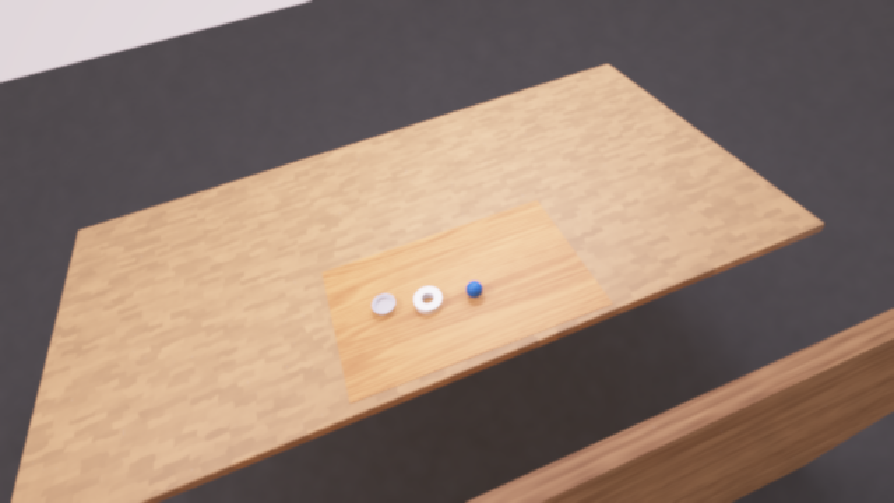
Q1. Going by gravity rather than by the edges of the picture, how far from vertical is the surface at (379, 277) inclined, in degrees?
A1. about 90°

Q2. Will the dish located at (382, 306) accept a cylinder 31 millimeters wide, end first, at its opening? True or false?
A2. true

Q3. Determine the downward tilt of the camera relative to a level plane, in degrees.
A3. about 49°

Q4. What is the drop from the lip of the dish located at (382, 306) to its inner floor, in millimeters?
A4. about 13 millimeters

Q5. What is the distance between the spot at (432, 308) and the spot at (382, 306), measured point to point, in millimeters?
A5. about 125 millimeters

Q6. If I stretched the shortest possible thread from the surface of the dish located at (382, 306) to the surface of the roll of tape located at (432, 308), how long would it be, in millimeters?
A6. about 44 millimeters

